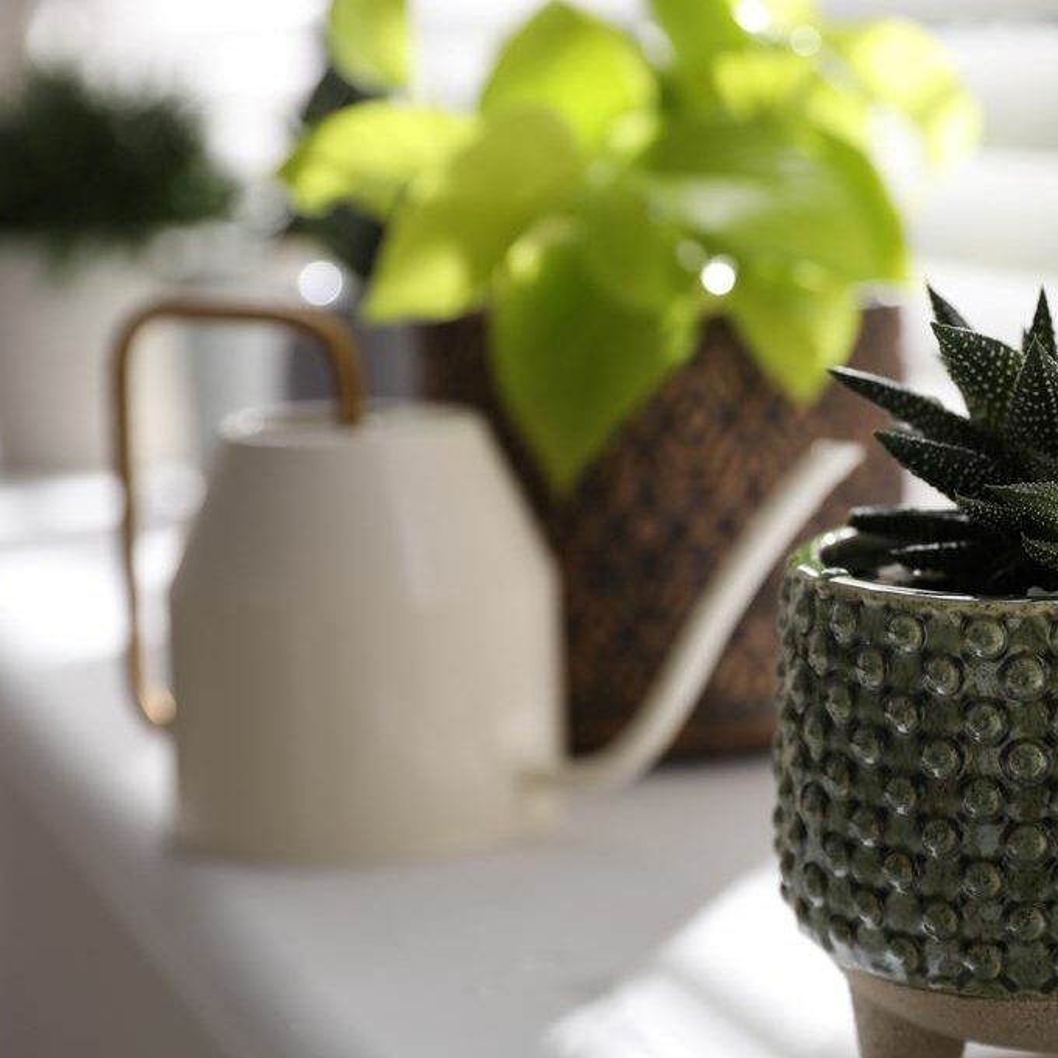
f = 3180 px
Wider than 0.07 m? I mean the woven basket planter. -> yes
